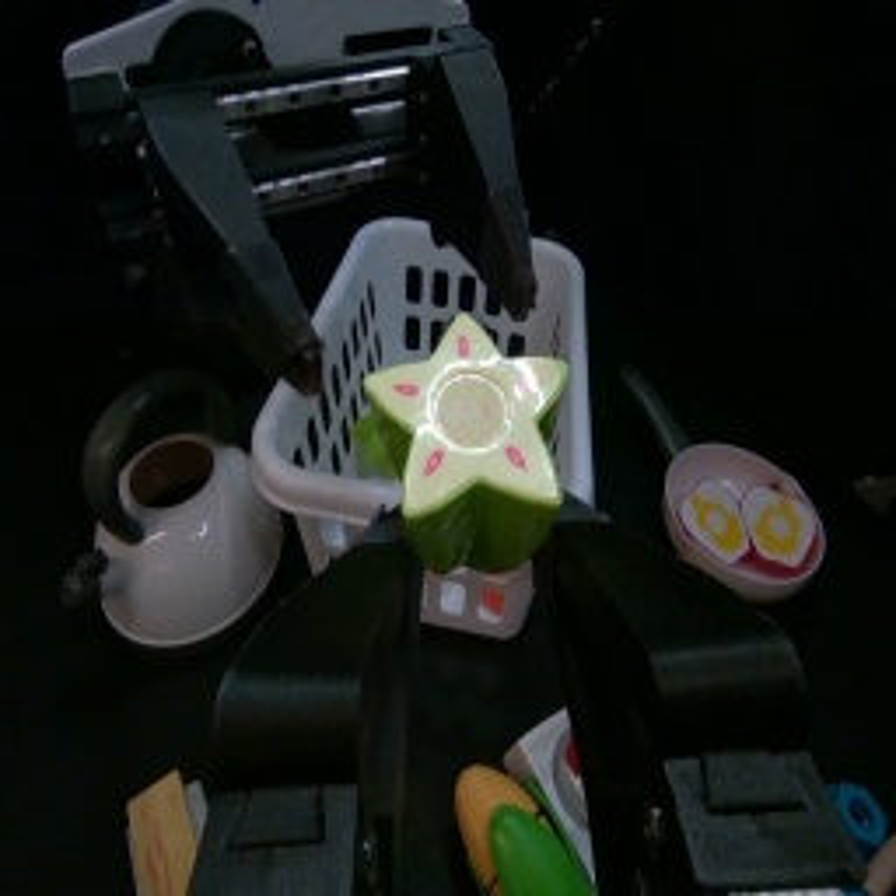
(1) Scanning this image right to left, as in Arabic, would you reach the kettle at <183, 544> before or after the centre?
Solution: after
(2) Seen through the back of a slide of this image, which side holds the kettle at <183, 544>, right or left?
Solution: right
